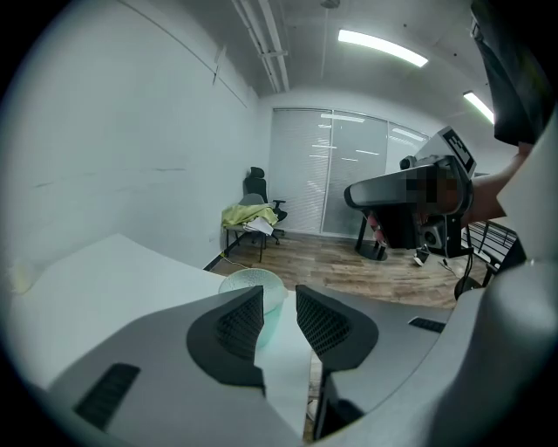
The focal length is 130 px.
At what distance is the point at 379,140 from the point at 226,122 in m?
2.464

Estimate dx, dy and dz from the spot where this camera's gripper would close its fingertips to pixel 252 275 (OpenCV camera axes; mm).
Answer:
(-44, 15, 54)

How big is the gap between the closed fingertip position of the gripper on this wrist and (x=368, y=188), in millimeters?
125

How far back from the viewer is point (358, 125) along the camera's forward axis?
1.772m

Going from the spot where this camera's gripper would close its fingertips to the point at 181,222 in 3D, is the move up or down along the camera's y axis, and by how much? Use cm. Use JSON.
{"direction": "up", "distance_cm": 6.3}

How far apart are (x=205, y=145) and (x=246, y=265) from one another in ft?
4.409

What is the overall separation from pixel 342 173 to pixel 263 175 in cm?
136.4

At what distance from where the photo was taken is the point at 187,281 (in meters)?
0.250

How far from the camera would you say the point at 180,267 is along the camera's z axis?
0.952 ft

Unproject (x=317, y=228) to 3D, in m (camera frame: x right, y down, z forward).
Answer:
(0.731, 0.095, 2.456)

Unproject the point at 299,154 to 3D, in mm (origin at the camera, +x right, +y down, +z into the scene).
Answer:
(346, -1206, 2120)

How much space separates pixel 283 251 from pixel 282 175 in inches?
52.96

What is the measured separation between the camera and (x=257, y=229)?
55.69 inches

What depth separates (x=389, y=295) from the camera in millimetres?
1050

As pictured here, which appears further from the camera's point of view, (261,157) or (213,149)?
(261,157)

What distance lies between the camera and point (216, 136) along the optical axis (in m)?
1.158

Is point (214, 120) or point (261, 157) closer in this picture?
point (214, 120)

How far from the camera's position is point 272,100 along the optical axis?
1860 millimetres

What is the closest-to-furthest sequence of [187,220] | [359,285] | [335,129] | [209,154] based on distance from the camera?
1. [187,220]
2. [209,154]
3. [359,285]
4. [335,129]

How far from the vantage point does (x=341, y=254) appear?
5.980ft

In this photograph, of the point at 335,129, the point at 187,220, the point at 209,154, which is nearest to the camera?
the point at 187,220

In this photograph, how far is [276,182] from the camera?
2.322 metres

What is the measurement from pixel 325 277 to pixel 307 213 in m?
1.303

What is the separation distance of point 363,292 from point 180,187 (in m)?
1.940

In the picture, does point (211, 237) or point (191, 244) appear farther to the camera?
point (211, 237)

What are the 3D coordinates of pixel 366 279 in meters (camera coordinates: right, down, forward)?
(1.019, 0.662, 1.308)

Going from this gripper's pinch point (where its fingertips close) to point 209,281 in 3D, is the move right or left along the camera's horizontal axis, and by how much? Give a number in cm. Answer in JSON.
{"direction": "left", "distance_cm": 16.7}
